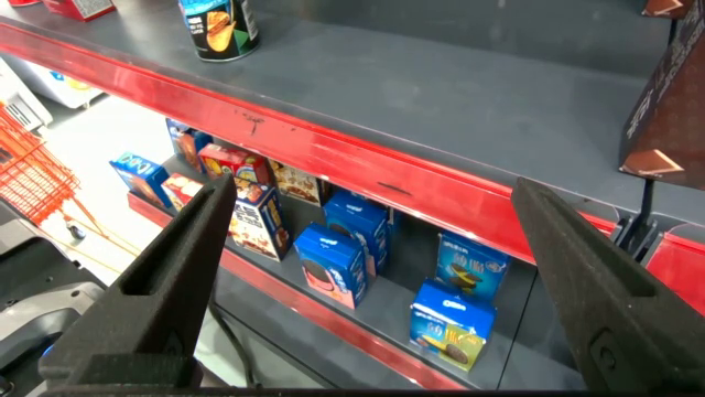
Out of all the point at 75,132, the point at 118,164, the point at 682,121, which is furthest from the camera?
the point at 75,132

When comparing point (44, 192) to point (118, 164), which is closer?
point (118, 164)

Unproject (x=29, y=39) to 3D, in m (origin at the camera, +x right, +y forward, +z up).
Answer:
(-0.436, 0.484, 0.215)

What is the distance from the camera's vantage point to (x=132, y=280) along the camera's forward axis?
3.10 inches

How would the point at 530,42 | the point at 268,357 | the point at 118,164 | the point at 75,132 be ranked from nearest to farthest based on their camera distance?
the point at 530,42 → the point at 118,164 → the point at 268,357 → the point at 75,132

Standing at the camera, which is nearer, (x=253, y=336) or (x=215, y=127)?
(x=215, y=127)

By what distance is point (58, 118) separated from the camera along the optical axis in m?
1.813

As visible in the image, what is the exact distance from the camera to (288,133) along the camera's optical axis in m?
0.294

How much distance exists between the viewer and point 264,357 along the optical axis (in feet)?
2.968

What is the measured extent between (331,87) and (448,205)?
0.473 ft

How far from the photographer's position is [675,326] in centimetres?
6.9

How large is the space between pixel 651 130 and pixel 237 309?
90.8cm

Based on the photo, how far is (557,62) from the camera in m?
0.300

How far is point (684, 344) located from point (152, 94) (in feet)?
1.425

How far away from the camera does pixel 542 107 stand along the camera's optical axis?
0.262m

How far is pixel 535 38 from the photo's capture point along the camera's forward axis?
330 millimetres

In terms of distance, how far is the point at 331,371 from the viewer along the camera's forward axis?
78.2cm

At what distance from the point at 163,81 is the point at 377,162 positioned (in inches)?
9.63

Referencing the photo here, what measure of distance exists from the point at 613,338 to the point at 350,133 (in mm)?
219

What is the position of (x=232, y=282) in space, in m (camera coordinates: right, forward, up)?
(-0.315, 0.958, -0.226)

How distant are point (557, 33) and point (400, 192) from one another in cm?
22.8

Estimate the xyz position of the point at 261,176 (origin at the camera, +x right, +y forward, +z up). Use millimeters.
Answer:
(-180, 724, 42)

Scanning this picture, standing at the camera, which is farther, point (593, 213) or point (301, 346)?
point (301, 346)
